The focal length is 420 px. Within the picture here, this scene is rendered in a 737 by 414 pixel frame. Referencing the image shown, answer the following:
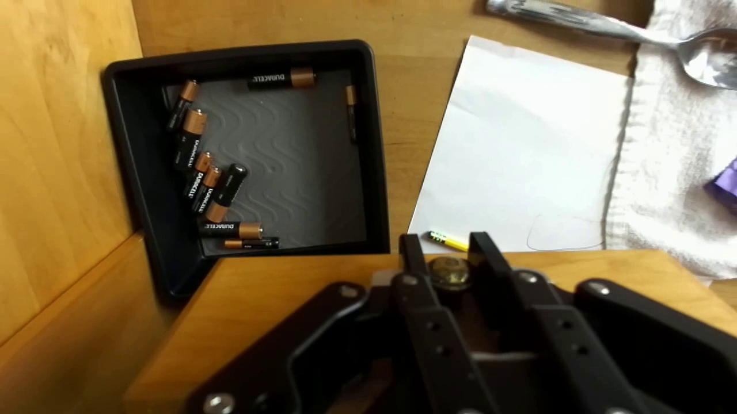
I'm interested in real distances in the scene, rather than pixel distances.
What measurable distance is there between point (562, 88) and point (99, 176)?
1.056ft

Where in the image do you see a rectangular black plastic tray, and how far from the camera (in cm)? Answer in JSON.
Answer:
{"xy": [373, 173], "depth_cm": 30.1}

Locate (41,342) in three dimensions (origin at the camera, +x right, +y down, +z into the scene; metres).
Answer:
(-0.163, 0.065, 0.208)

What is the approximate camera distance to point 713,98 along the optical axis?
1.024 feet

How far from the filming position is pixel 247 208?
334 mm

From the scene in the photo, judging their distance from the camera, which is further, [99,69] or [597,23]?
[597,23]

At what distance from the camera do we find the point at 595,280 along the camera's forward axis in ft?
0.41

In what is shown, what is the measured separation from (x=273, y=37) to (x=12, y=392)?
0.824 feet

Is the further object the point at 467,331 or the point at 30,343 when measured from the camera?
the point at 30,343

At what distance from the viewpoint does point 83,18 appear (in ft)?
0.81

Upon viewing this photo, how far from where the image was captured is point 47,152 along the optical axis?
0.731 ft

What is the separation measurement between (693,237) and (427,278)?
1.118 feet

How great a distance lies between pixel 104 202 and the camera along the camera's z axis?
10.57 inches

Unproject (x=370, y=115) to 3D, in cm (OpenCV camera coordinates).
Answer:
(-0.1, -6.3, 28.2)

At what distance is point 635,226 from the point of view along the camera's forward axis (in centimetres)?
35.5

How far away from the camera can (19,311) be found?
8.11 inches

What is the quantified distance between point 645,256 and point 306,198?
229 mm
